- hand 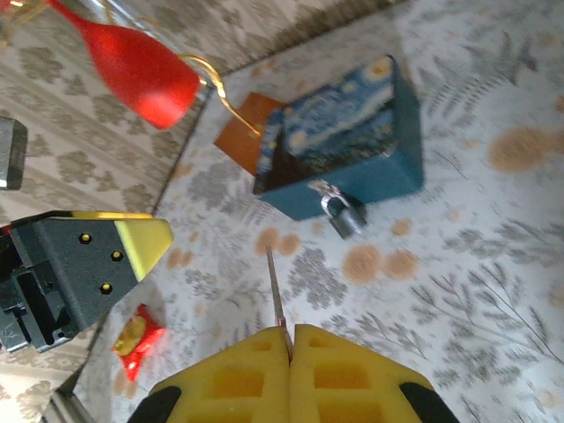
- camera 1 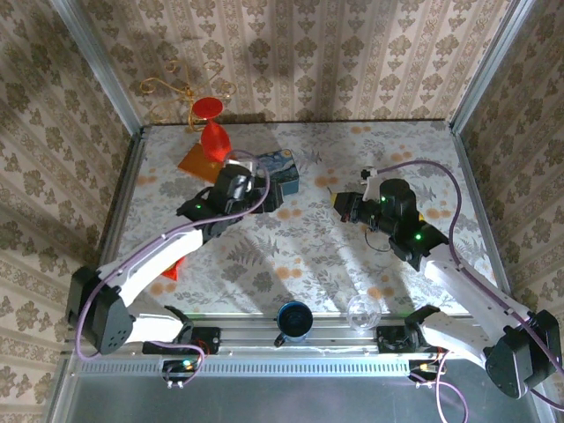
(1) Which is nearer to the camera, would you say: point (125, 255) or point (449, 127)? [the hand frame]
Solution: point (125, 255)
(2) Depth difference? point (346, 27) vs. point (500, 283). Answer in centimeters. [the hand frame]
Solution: 30.1
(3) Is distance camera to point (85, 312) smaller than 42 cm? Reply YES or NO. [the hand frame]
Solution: YES
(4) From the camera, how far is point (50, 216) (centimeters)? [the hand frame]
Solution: 17.3
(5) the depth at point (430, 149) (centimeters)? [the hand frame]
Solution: 36.0
